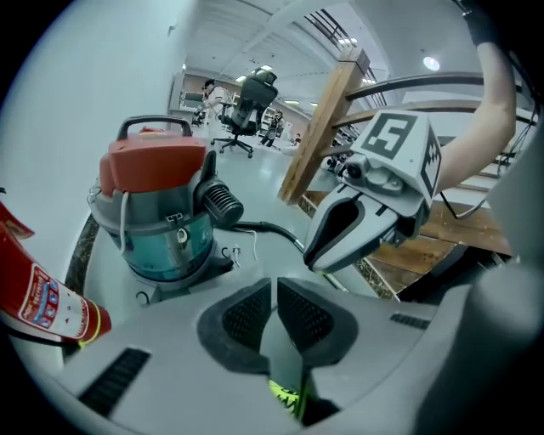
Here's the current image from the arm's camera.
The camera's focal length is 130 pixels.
Seen from the camera, the teal drum at (160,248) lies at a depth of twenty centimetres.
The surface at (387,208) sits ten centimetres from the camera.
In this image, the depth of the surface at (332,237) is roughly sixteen centimetres.
Looking at the surface at (316,228) and the surface at (280,156), the camera sits closer to the surface at (316,228).
In this photo, of the surface at (310,147) and the surface at (307,209), the one closer to the camera is the surface at (310,147).
In this image, the depth of the surface at (242,172) is roughly one hundred twenty-five centimetres.
